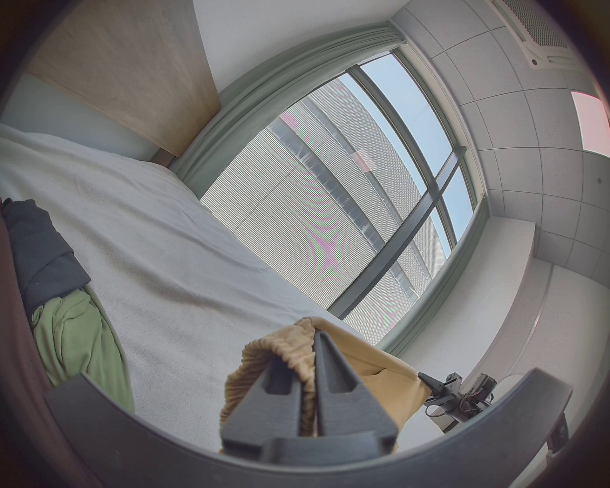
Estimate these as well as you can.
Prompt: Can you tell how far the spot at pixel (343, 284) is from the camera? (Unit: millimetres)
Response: About 1386 millimetres

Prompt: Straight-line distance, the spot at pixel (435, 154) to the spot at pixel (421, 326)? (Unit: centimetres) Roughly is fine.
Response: About 195 centimetres

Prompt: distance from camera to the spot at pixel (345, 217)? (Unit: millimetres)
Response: About 1248 millimetres

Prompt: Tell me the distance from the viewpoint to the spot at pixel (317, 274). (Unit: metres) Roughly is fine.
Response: About 1.28 metres

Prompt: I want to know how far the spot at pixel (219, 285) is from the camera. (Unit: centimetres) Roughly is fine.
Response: About 38 centimetres

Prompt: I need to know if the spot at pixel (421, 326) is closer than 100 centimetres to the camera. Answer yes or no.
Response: No

